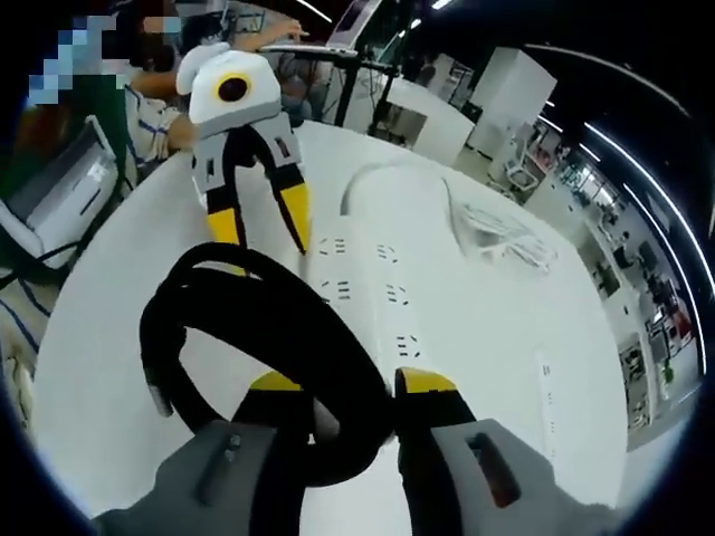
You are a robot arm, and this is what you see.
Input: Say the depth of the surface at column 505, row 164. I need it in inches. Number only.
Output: 95.0
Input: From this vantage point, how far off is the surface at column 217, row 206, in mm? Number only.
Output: 162
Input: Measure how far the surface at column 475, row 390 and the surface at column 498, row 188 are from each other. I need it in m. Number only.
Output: 3.079
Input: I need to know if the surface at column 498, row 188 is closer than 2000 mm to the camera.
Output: No.
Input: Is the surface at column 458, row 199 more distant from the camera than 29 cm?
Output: Yes.
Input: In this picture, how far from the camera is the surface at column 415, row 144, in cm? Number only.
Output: 167.5
